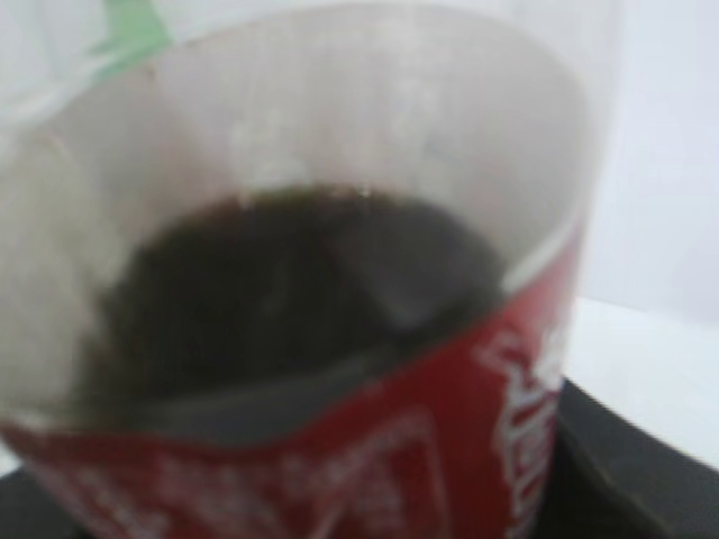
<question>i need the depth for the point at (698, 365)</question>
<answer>~36.2 cm</answer>
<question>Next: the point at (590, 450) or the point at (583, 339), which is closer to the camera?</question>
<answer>the point at (590, 450)</answer>
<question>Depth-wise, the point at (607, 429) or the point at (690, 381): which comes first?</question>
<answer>the point at (607, 429)</answer>
